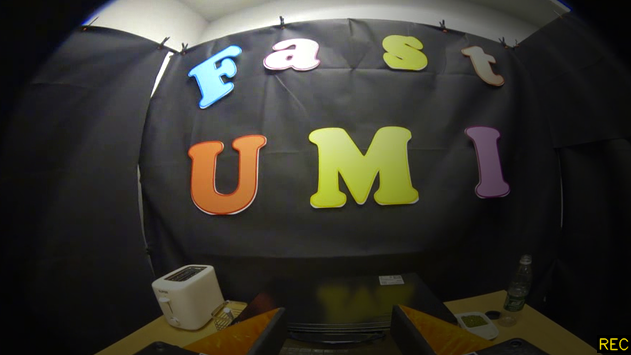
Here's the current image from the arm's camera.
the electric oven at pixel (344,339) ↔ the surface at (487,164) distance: 74.4 centimetres
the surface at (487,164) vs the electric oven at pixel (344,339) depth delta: 41.0 centimetres
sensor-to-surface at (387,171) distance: 67.8 centimetres
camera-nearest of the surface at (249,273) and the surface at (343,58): the surface at (249,273)
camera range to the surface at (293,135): 74.1 centimetres
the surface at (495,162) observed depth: 61.2 centimetres
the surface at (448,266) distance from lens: 58.2 centimetres
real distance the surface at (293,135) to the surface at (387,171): 32.9 centimetres
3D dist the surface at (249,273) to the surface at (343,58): 95.1 centimetres
